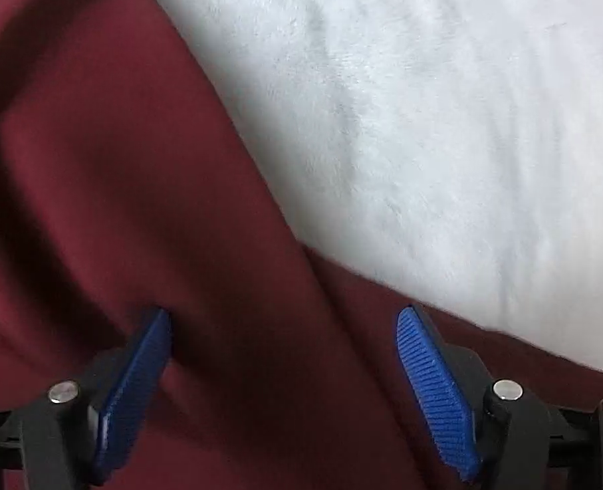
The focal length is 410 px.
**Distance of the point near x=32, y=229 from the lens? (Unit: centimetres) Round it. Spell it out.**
Thirteen centimetres

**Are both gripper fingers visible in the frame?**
Yes, both are visible.

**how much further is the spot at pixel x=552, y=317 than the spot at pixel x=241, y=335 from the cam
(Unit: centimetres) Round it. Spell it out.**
Four centimetres

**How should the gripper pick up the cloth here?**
Pinch a raised fold gently between the fingertips and lift slowly so it doesn't slip or snag.

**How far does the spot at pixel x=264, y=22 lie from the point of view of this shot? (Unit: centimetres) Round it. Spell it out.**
Seventeen centimetres

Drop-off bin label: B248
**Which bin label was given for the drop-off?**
B248

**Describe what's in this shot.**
A two-finger gripper with blue ribbed pads is over folded dark red fabric, with a soft white surface at the upper right.

